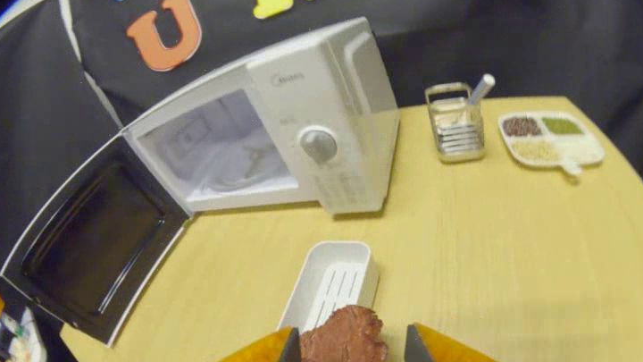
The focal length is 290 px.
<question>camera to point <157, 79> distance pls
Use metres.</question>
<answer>~0.838 metres.</answer>
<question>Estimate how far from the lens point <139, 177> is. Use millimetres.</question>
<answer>~441 millimetres.</answer>
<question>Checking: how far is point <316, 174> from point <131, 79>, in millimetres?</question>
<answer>~999 millimetres.</answer>
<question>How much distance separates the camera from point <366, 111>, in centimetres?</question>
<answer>~32.3 centimetres.</answer>
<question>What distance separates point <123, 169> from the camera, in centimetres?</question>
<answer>~41.4 centimetres.</answer>
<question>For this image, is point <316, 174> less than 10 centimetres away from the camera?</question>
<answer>No.</answer>
